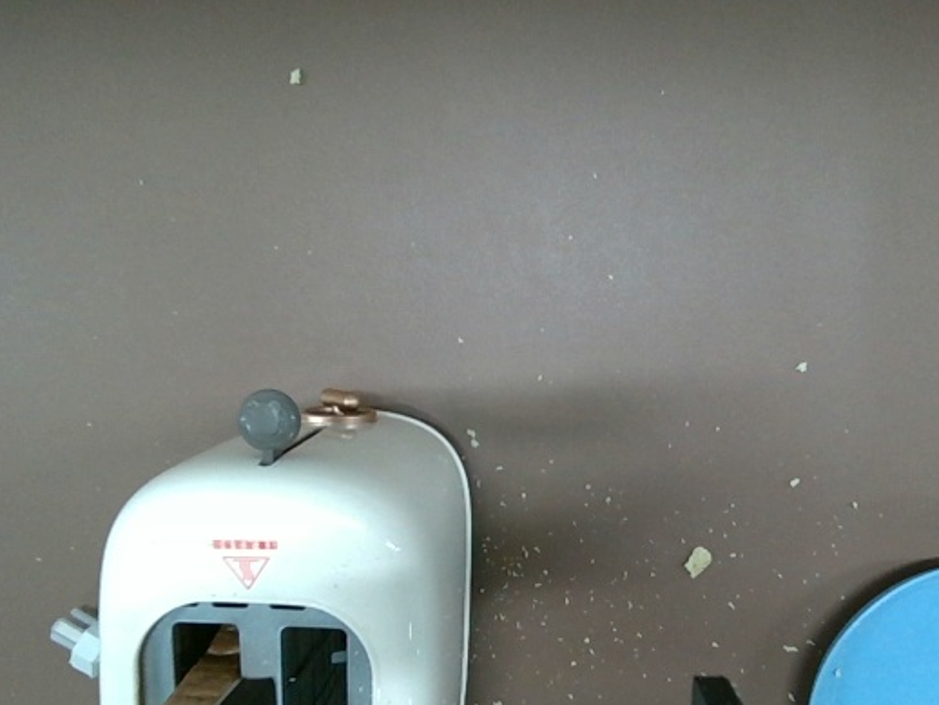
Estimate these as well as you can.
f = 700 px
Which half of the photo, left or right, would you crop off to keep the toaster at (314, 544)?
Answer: right
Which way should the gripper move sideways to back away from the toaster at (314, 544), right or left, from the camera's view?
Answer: right
